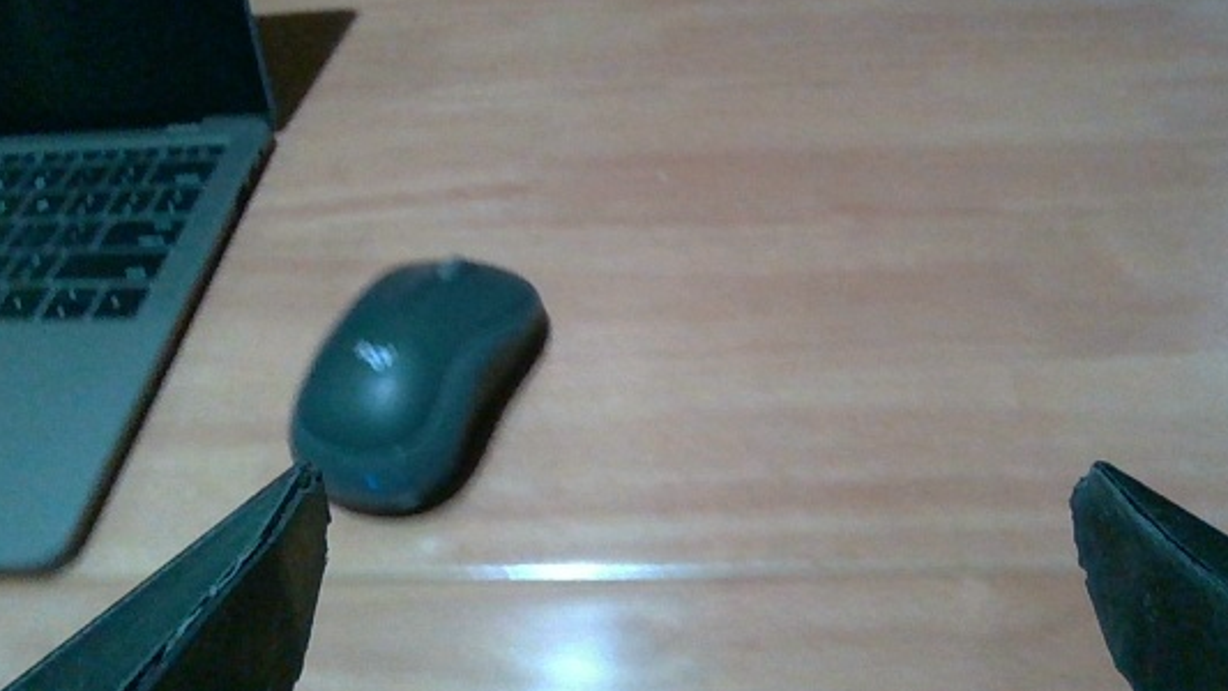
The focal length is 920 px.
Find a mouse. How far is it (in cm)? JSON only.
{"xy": [415, 383], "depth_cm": 26.5}
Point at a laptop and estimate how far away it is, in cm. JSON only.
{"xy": [19, 261], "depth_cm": 34.9}
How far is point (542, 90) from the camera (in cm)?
42.6
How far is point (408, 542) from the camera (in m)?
0.27
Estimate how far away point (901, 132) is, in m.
0.38
